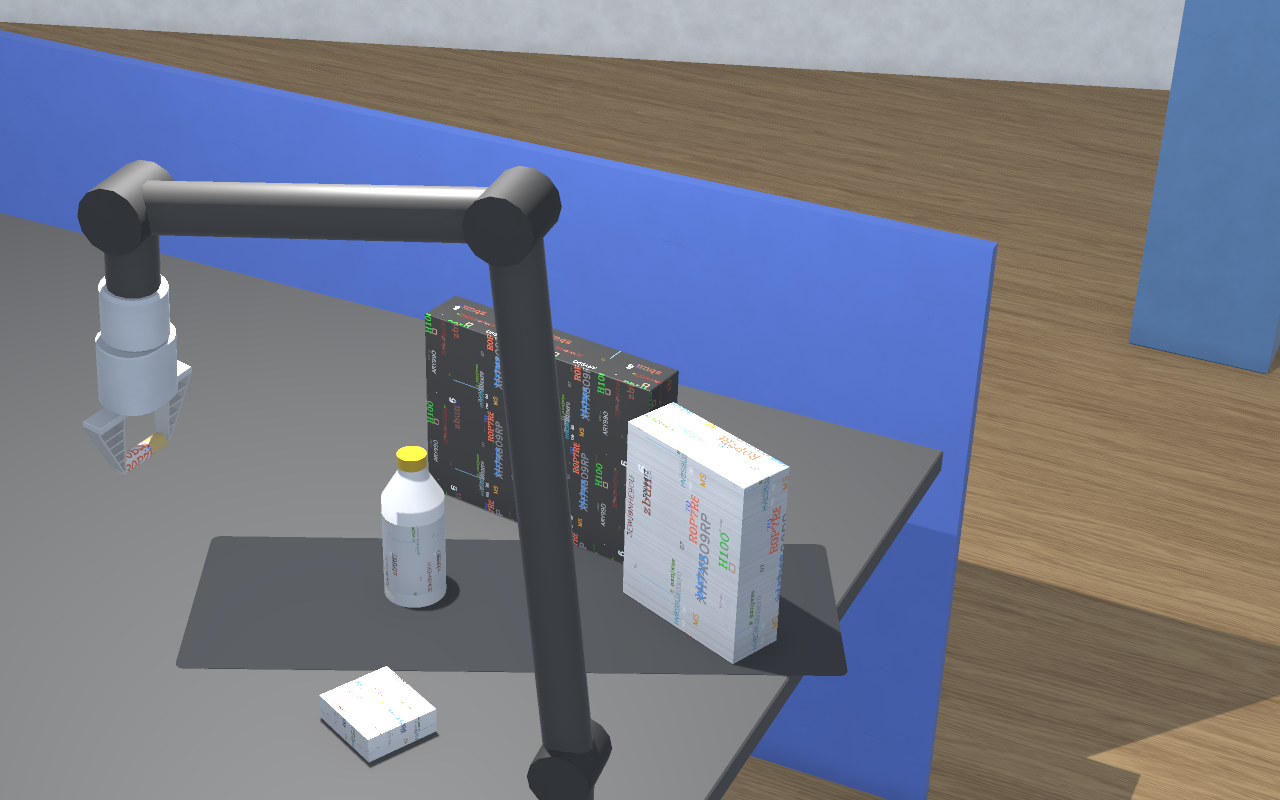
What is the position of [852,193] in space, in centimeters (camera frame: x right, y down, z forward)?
(47.0, -45.7, 456.5)

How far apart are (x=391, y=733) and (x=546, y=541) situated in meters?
0.389

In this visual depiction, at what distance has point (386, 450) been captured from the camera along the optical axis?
238.6cm

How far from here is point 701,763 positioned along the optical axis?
1.914 m

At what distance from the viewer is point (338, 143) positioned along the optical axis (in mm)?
2705

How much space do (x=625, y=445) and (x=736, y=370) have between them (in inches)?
19.49

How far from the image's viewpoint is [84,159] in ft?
9.553

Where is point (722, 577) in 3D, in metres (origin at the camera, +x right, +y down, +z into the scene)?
(0.080, 0.173, 2.015)

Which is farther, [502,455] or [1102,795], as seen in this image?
[1102,795]

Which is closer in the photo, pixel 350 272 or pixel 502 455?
pixel 502 455

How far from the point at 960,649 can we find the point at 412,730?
136.7 cm

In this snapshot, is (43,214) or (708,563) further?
(43,214)

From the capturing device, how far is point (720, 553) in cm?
200.5

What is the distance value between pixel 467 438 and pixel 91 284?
2.455ft

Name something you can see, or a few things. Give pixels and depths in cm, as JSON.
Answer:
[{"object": "box", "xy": [704, 530], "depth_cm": 201.2}, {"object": "battery", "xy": [144, 451], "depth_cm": 171.5}]

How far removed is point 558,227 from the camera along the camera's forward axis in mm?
2614

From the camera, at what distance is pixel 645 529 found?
208.5 cm

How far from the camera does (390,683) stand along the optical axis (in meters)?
1.960
